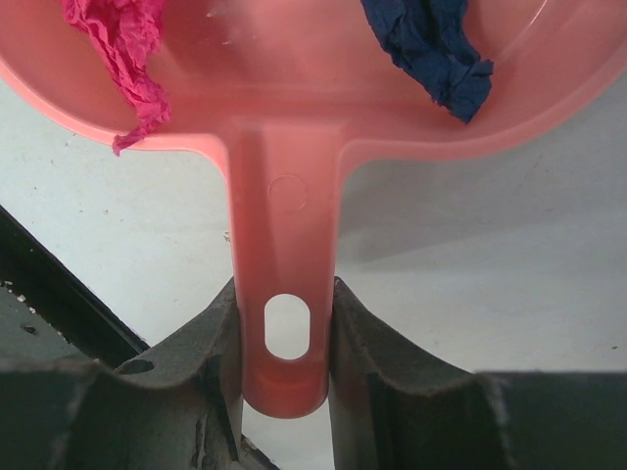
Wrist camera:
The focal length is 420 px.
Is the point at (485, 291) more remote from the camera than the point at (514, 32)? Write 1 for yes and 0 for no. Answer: 1
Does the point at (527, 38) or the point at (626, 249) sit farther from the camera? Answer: The point at (626, 249).
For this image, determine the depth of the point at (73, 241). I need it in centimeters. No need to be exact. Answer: Around 16 cm.
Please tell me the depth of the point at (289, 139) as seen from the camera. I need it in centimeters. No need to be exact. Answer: Around 9 cm.
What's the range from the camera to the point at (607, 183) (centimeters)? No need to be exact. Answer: Around 13 cm.
